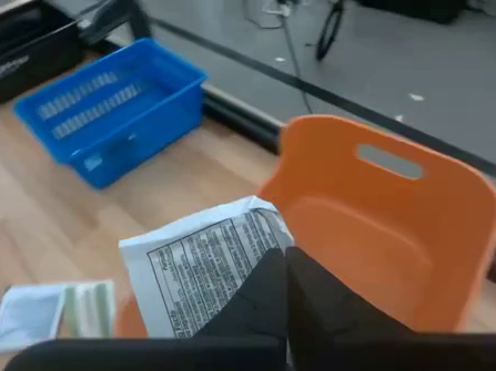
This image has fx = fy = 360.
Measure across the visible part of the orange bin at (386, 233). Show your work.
True span ≈ 14.4 cm
Edge pixels: (271, 177), (489, 266)
Span in pixels = √((489 - 271)² + (266 - 177)²) = 235 px
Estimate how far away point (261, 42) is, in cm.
202.9
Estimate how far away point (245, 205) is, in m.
0.115
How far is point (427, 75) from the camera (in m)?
1.718
